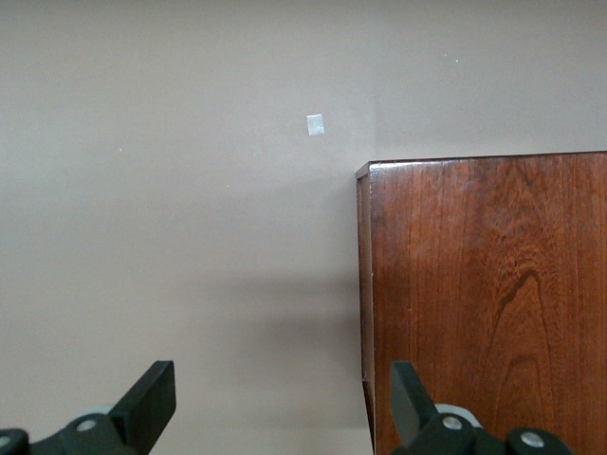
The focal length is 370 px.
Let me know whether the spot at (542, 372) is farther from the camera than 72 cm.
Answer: No.
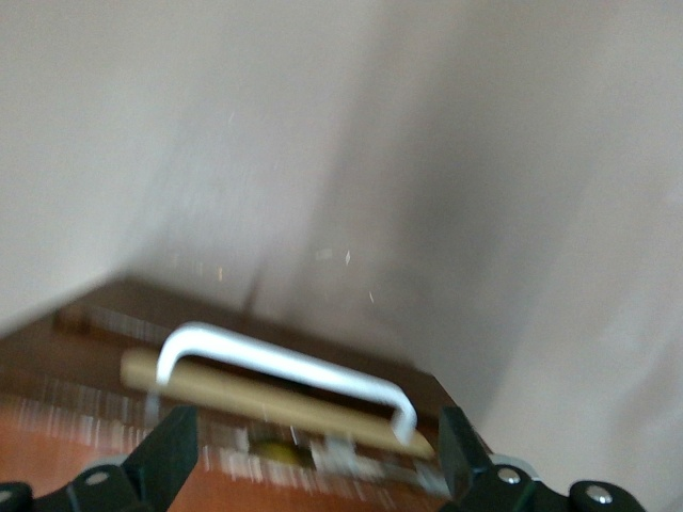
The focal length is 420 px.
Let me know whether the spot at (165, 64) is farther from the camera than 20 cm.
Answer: Yes.
